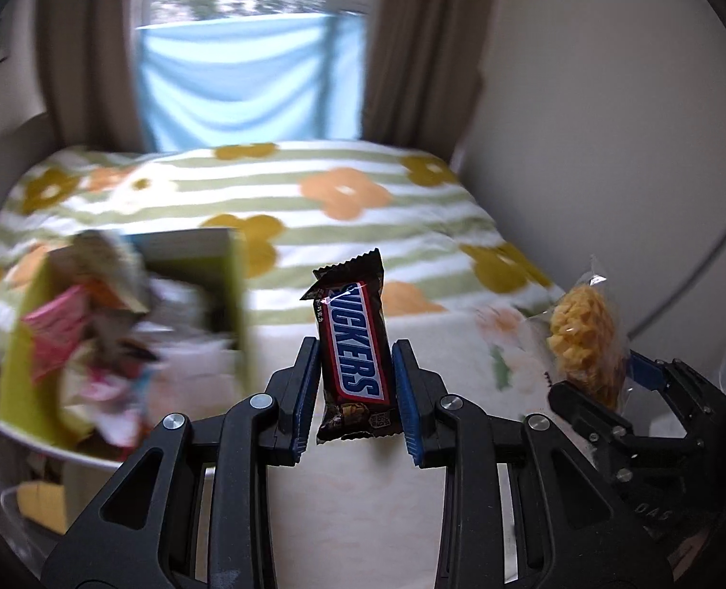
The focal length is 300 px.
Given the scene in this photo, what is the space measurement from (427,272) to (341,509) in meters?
0.544

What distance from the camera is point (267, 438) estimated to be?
72 millimetres

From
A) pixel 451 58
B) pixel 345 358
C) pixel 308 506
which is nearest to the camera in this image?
pixel 345 358

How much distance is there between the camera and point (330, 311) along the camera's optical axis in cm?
12.3

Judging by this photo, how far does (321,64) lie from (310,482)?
1380 mm

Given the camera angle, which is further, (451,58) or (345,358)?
(451,58)

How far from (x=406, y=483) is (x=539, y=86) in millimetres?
1116

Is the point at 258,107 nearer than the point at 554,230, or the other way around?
the point at 554,230

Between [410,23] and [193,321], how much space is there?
121.4 centimetres

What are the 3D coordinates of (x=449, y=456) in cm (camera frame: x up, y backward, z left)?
(-4.5, -7.0, -2.4)

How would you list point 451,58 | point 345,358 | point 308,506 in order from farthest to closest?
point 451,58
point 308,506
point 345,358

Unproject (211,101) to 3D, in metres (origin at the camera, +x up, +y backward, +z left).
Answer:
(0.861, -0.992, 0.685)

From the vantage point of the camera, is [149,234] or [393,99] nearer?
[149,234]

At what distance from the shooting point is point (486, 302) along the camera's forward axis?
639 mm

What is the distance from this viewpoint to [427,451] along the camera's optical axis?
69mm

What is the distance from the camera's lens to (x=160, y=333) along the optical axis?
250 mm

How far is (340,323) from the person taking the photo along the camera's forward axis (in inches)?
4.71

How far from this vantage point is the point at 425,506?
28.0 centimetres

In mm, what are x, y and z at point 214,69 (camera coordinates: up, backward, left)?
(969, -880, 650)

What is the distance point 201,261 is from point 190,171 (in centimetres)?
79.7

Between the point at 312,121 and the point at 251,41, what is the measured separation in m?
0.492

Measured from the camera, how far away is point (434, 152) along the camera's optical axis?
121.0 cm

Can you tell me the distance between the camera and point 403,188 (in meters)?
0.979
